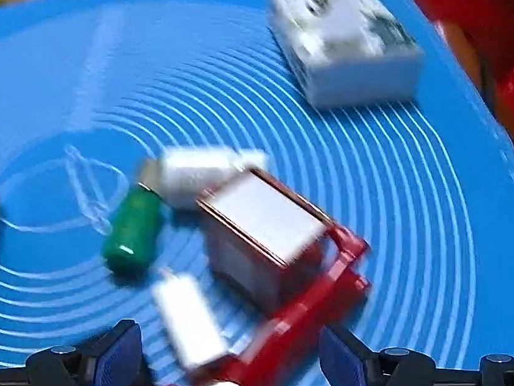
1. Locate the tissue pack first; is the small white block at (188, 319) on its left or right side in the image?
left
2. To be placed on the white bottle, does the small white block at (188, 319) have to go down or up in the frame?
up
3. Which way along the image's horizontal axis does the green cap at (132, 232) need to go to meet the tissue pack? Reply with left or right.
right
